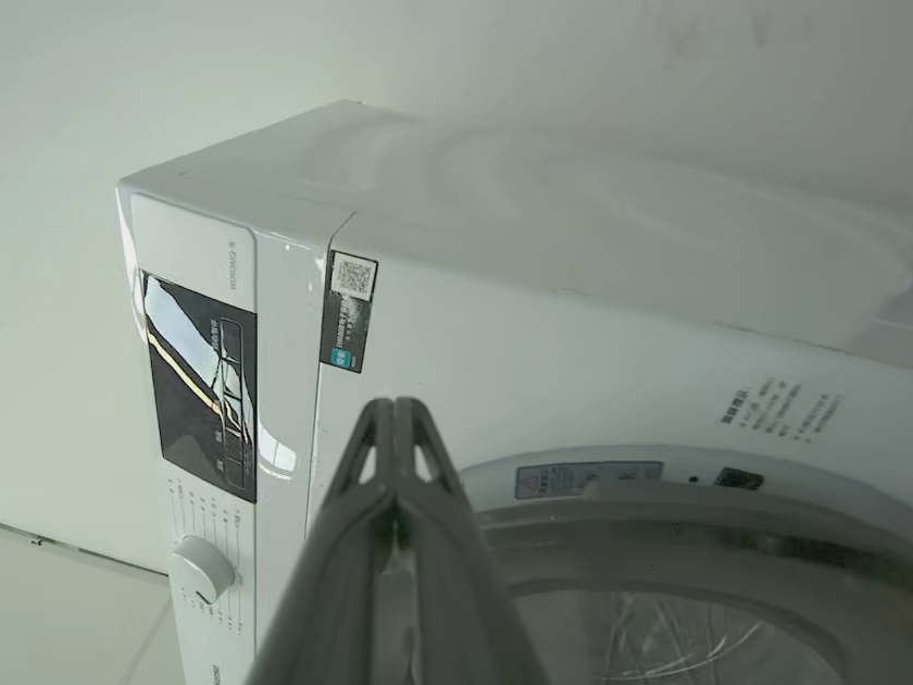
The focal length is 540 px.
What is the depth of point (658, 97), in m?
0.696
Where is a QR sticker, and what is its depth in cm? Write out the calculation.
Position in the image: (349, 313)
Edges: (336, 367), (353, 255)
Apparent size = √((353 - 336)² + (367 - 255)²) = 113 px
True size ≈ 6.4 cm
Depth = focal length × true size / apparent size = 540 × 6.4 / 113 = 30.6 cm
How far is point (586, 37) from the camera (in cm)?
67.8
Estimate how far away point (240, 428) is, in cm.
36.3
